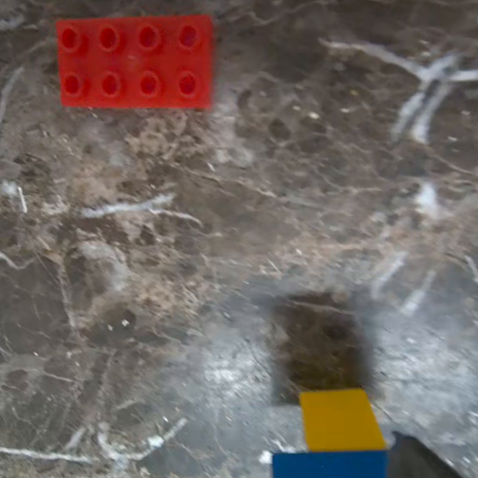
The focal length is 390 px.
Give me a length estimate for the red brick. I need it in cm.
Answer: 6.4
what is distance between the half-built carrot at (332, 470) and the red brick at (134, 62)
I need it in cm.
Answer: 17.1
